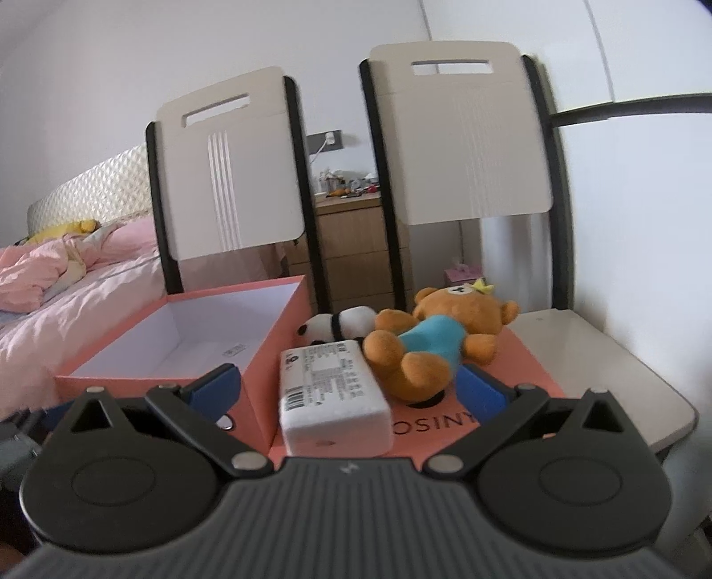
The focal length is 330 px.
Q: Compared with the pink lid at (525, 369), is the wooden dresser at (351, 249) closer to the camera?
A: no
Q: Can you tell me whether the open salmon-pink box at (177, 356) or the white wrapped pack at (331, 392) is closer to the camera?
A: white wrapped pack
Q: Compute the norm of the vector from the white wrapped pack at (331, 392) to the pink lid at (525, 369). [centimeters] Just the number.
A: 23.5
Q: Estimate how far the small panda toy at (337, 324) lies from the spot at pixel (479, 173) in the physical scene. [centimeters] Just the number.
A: 35.2
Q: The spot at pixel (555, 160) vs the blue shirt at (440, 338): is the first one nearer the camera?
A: no
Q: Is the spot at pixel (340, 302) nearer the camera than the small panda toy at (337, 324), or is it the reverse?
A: small panda toy at (337, 324)
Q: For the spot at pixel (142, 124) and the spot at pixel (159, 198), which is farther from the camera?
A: spot at pixel (142, 124)
